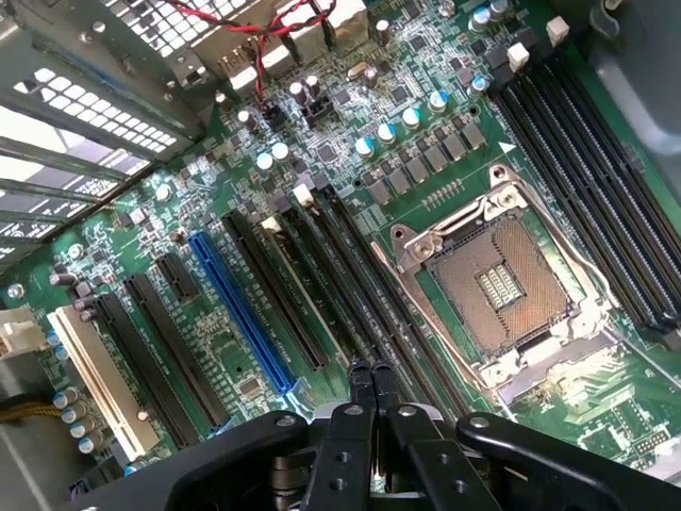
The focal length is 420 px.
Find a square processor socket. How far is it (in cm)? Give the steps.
Location: (495, 276)
Opposite edges: (469, 236), (532, 337)
Apparent span = sqrt((532 - 469)**2 + (337 - 236)**2) = 119 px
Actual span ~ 5.7 cm
Depth = focal length * actual span / apparent span = 420 * 5.7 / 119 = 20.1 cm
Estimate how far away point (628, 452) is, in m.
0.198
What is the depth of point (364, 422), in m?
0.104
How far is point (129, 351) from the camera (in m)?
0.212
